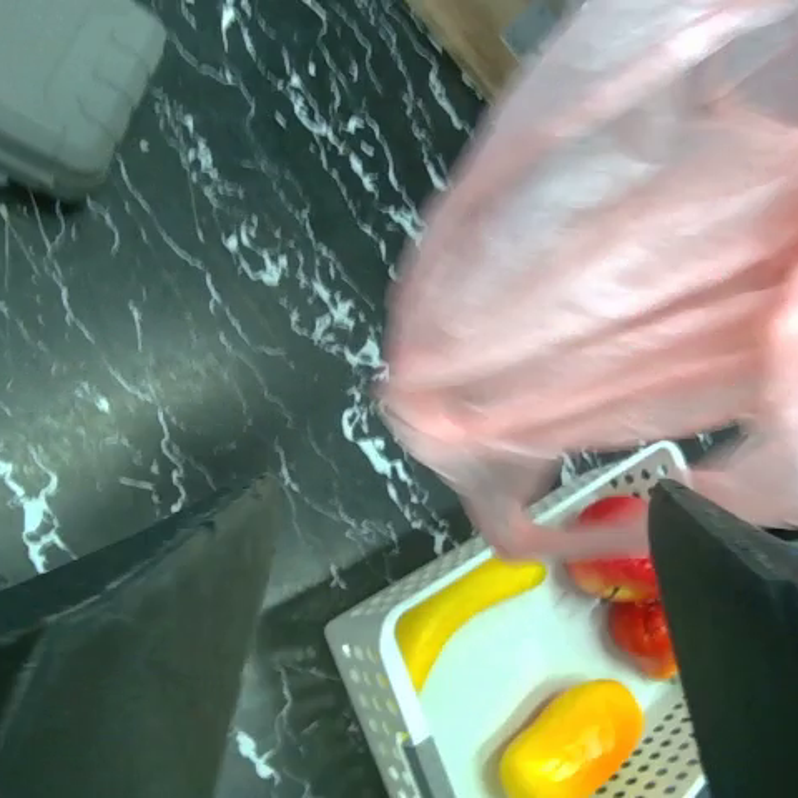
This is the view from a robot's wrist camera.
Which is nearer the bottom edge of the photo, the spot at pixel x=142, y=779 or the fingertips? the spot at pixel x=142, y=779
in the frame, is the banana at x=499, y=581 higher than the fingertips no
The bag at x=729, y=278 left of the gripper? no
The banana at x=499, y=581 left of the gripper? no
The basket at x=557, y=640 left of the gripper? no
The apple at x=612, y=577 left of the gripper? no
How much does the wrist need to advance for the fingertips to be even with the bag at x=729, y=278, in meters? 0.058m
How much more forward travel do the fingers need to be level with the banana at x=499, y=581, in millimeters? 128mm
